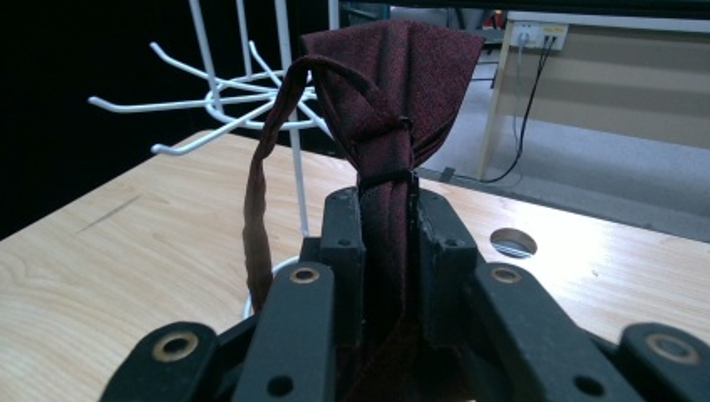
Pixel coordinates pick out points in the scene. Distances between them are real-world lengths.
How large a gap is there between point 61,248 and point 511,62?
1404 millimetres

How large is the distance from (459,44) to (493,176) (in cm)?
169.8

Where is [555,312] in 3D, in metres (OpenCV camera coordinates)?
(0.033, 0.019, 0.060)

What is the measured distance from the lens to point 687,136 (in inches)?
48.53

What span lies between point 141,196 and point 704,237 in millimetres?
1754

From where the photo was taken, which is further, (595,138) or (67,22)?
(595,138)

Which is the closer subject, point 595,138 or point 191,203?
point 191,203

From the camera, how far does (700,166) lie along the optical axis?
1.659 metres

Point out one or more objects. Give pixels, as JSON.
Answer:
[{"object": "bow tie", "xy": [394, 101]}, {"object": "strap", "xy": [255, 208]}]

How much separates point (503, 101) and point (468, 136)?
62.0 cm

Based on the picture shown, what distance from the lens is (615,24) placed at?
114.2 cm

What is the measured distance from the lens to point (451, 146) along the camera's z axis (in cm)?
194.6

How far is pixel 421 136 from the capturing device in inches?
4.26

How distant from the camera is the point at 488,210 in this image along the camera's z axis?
0.453 m

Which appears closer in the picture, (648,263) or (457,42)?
(457,42)

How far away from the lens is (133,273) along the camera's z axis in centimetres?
38.4

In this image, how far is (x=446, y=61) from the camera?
108mm

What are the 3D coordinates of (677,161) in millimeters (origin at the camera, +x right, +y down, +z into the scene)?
(1522, -183, 1703)
